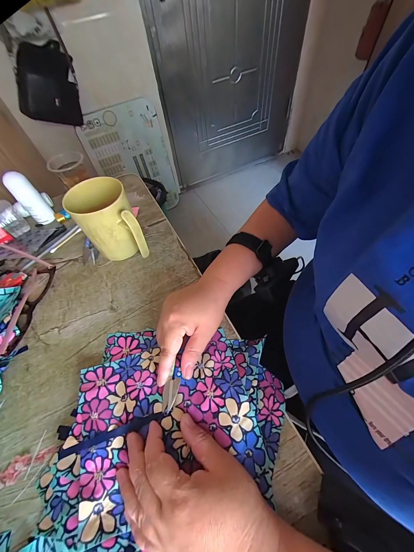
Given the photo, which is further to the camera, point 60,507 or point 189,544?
point 60,507

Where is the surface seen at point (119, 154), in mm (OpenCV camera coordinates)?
(-440, -611, 1131)

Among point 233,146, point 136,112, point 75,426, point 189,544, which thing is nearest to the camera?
point 189,544

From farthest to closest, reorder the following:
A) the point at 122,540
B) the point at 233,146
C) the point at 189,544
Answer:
the point at 233,146, the point at 122,540, the point at 189,544

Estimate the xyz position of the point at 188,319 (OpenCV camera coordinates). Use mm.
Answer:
(-20, 48, 253)

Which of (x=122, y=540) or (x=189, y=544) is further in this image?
(x=122, y=540)

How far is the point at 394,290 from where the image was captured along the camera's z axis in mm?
150

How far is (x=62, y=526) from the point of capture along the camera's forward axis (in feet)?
0.63

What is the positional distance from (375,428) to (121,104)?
4.448 feet

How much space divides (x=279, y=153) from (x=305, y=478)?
6.700 ft

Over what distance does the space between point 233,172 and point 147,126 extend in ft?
2.46

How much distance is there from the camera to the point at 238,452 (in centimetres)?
22.0

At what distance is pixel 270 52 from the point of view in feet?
4.72

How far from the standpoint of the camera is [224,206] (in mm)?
1528

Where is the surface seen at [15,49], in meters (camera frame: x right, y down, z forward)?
(-0.591, -0.700, 0.695)

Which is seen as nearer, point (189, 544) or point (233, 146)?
point (189, 544)

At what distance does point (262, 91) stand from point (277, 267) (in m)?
1.76

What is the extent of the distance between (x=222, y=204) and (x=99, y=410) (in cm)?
145.3

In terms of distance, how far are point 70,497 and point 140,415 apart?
8.3 cm

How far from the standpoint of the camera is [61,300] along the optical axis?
1.130ft

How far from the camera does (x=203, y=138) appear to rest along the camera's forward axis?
1.42 meters

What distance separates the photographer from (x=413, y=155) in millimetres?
149

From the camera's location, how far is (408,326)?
0.468 ft
